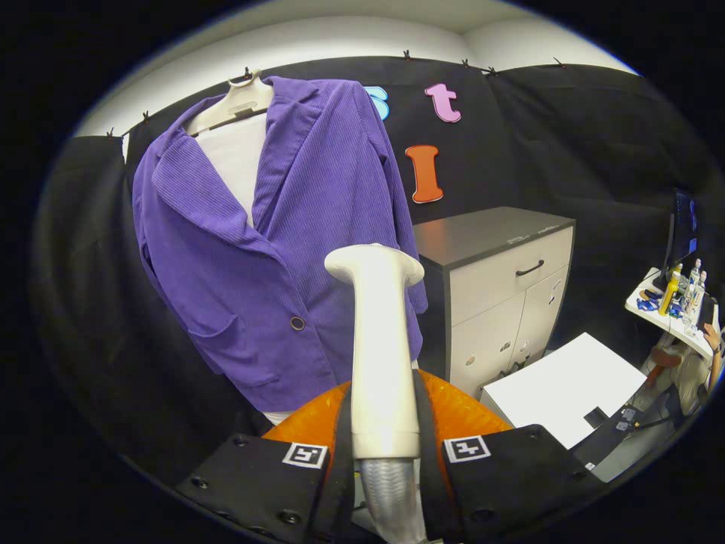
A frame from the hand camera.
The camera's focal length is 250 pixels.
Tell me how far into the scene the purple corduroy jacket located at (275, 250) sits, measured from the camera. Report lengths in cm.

32.5

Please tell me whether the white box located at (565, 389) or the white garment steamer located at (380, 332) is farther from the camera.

white box

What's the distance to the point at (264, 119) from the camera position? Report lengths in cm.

28.9

